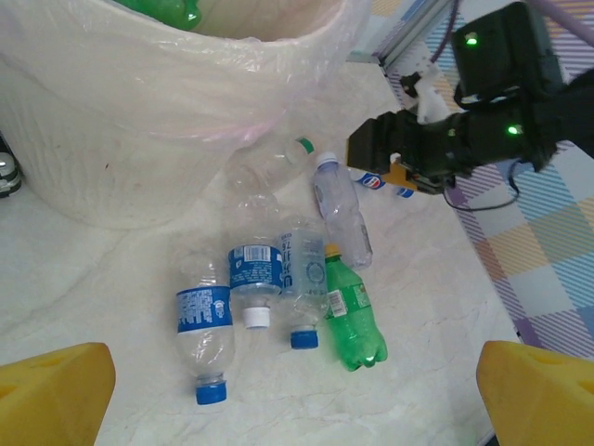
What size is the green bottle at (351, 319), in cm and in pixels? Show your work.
True size ≈ 15.2 cm
Endpoints: (326, 251), (369, 366)
Size in pixels = √((369 - 326)² + (366 - 251)²) = 123 px
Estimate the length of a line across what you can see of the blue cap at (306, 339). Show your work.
True size ≈ 3.2 cm
Endpoints: (290, 339), (317, 339)
Size in pixels = 317 - 290 = 27 px
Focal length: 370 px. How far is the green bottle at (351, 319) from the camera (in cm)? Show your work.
Depth = focal length · true size / size in pixels = 370 · 15.2 / 123 = 45.7 cm
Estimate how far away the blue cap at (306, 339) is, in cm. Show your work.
Depth = focal length · true size / size in pixels = 370 · 3.2 / 27 = 43.9 cm
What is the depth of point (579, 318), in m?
0.657
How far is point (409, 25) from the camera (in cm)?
77.7
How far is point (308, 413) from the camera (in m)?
0.431
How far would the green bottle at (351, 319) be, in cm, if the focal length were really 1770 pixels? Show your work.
Depth = focal length · true size / size in pixels = 1770 · 15.2 / 123 = 218.7 cm
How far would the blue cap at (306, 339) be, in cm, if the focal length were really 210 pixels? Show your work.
Depth = focal length · true size / size in pixels = 210 · 3.2 / 27 = 24.9 cm
